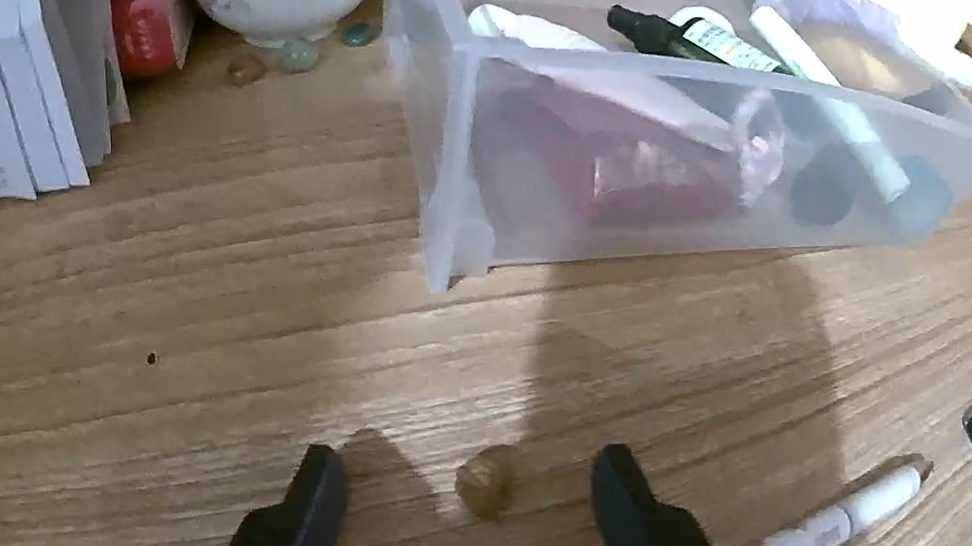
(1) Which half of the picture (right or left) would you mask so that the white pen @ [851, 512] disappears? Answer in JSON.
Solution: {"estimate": "right"}
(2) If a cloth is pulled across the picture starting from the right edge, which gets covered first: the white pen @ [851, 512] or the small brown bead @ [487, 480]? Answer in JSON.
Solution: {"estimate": "the white pen"}
